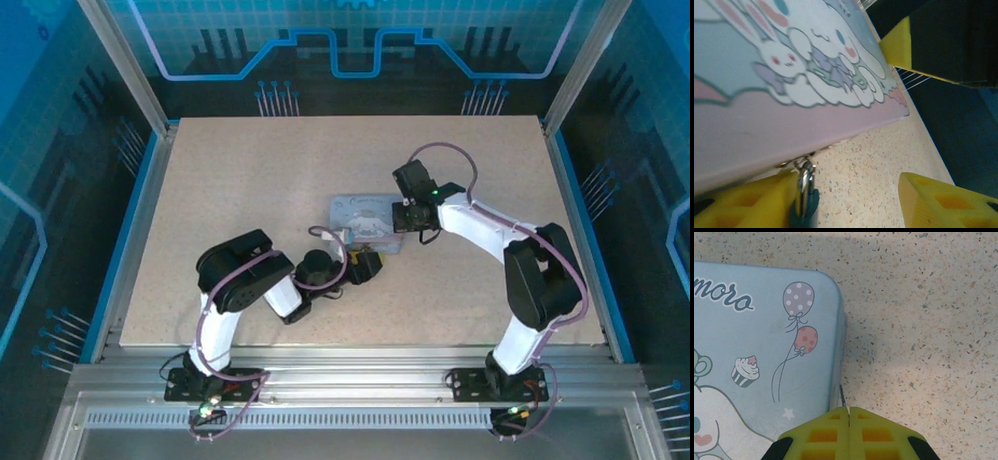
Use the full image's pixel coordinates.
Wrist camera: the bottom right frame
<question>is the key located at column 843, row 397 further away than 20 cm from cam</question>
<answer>No</answer>
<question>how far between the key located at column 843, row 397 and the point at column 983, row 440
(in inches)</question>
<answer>4.8 in</answer>
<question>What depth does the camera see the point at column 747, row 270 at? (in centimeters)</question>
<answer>9.6 cm</answer>
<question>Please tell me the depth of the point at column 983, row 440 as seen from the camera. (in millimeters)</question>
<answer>155 mm</answer>
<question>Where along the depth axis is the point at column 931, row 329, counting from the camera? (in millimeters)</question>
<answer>158 mm</answer>
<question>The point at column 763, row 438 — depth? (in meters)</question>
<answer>0.091 m</answer>
